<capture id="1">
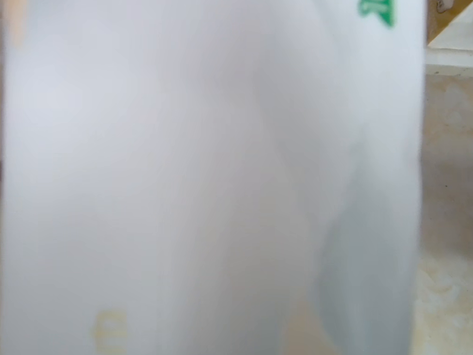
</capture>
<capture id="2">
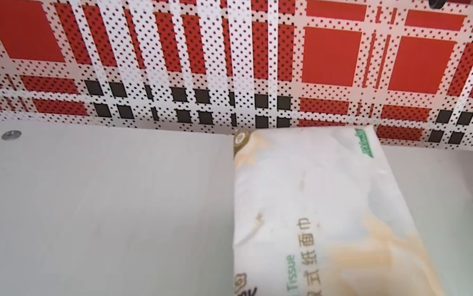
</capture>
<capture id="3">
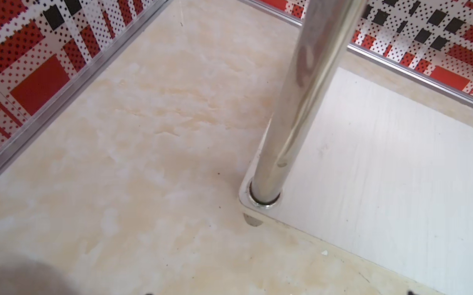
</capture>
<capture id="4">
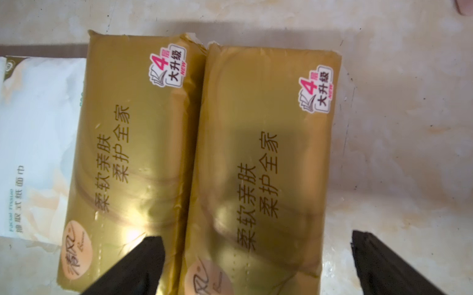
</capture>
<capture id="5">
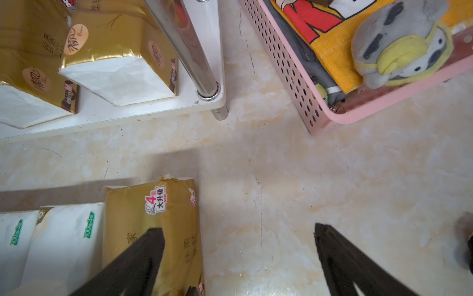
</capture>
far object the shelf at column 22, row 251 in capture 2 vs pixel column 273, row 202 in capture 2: shelf at column 22, row 251 in capture 2
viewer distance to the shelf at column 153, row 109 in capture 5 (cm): 21.8
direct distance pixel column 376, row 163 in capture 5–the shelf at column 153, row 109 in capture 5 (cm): 30.8
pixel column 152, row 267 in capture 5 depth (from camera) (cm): 8.9
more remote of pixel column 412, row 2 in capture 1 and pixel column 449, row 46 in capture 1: pixel column 449, row 46 in capture 1
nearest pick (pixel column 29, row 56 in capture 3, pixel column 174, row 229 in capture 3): pixel column 174, row 229 in capture 3
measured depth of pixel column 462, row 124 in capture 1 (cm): 36.8
